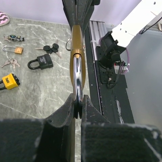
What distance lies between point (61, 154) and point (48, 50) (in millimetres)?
537

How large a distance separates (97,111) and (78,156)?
0.102 feet

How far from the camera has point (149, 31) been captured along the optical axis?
30.64 inches

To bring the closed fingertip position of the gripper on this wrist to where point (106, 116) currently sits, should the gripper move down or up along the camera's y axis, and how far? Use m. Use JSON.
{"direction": "down", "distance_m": 0.108}

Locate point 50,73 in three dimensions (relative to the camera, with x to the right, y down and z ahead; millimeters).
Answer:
(-116, -29, 511)

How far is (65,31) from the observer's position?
0.642 m

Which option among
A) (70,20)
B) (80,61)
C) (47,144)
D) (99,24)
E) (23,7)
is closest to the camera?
(47,144)

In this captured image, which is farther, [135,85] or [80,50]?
[135,85]

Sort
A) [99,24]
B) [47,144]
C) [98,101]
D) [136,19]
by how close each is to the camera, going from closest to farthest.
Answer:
[47,144], [136,19], [98,101], [99,24]

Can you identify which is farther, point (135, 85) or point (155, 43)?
point (155, 43)

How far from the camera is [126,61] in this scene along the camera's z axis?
615mm

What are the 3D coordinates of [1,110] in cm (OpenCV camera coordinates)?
(-24.4, 9.2, 41.4)

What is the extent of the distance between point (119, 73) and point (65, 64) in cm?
22.7

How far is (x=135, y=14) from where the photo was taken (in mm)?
383

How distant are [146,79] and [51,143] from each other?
24.26 inches

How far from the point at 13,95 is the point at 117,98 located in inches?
14.50

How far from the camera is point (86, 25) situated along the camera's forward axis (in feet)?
0.682

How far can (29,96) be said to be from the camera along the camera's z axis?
1.480ft

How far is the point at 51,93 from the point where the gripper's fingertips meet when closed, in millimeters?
339

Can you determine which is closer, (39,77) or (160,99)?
(39,77)

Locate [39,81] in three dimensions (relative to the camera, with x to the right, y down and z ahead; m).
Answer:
(-0.150, 0.001, 0.486)

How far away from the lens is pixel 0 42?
1.774ft

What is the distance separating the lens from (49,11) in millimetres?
656

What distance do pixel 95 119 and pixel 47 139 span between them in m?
0.042

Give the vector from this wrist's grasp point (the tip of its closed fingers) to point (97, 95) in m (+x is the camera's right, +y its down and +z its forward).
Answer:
(0.064, 0.037, 0.354)

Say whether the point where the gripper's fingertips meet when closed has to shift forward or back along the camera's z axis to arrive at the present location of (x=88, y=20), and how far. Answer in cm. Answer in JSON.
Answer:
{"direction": "forward", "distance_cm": 6.1}

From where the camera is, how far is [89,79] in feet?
1.748
